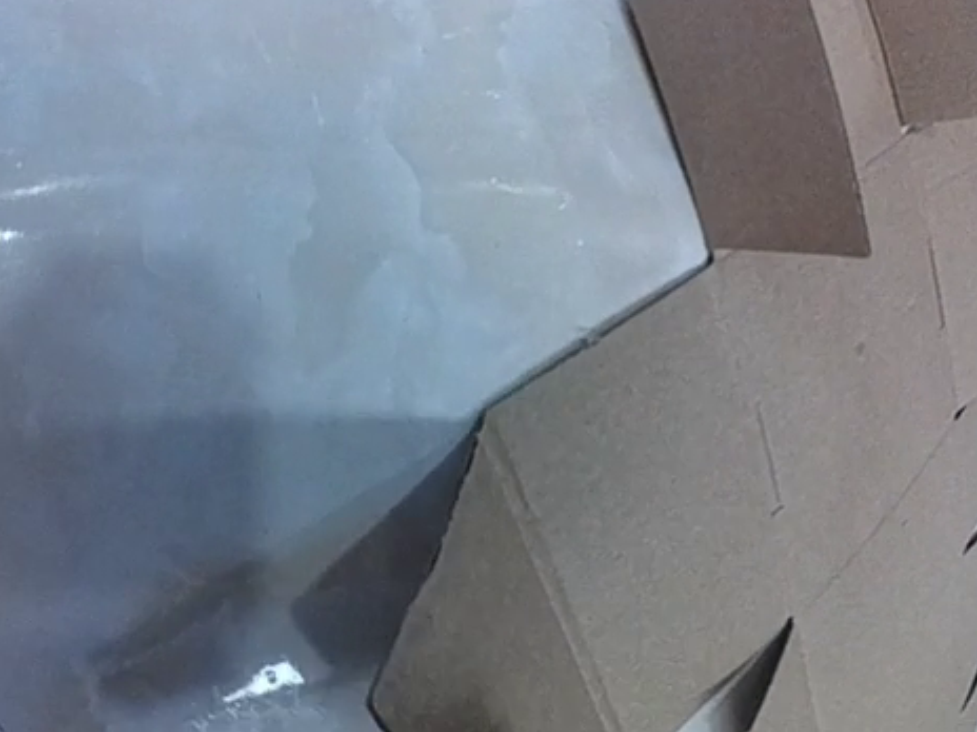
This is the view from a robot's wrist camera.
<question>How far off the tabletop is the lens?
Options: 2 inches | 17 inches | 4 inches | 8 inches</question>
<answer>4 inches</answer>
